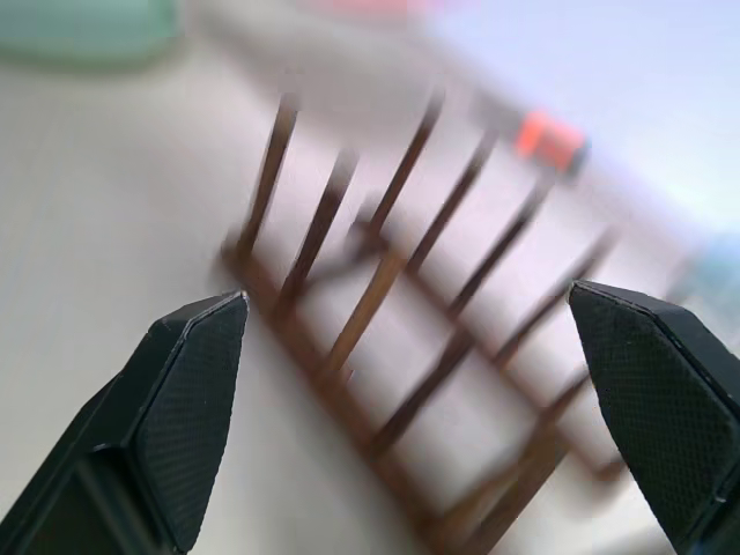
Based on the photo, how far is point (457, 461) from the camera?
0.194m

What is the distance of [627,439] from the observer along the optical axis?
0.263 feet

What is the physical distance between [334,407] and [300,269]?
0.219 feet

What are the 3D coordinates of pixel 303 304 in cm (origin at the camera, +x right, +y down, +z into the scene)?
(-3.0, 1.4, 22.7)

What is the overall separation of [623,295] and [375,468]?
0.128m

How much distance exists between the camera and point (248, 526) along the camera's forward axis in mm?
154

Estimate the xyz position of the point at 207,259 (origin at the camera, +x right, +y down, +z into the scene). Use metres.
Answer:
(-0.079, -0.009, 0.228)

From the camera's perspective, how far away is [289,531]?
158 millimetres

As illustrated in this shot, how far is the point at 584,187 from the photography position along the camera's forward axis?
492mm

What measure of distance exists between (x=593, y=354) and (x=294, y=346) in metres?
0.130

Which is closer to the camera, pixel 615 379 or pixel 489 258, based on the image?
pixel 615 379

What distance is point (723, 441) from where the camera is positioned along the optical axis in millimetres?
59

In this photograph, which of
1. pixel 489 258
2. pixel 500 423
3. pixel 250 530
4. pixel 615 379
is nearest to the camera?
pixel 615 379

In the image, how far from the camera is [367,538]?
0.541ft

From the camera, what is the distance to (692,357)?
0.218 feet

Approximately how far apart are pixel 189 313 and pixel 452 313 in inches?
7.93

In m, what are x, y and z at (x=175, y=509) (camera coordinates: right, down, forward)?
(-0.027, 0.033, 0.065)

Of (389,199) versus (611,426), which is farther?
(389,199)

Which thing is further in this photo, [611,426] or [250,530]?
[250,530]

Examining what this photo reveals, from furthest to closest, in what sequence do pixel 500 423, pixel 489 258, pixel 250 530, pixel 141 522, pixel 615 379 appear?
pixel 489 258
pixel 500 423
pixel 250 530
pixel 615 379
pixel 141 522

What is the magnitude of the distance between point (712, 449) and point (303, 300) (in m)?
0.187

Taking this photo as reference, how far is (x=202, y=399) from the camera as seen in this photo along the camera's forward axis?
0.249 ft

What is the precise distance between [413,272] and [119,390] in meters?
0.218
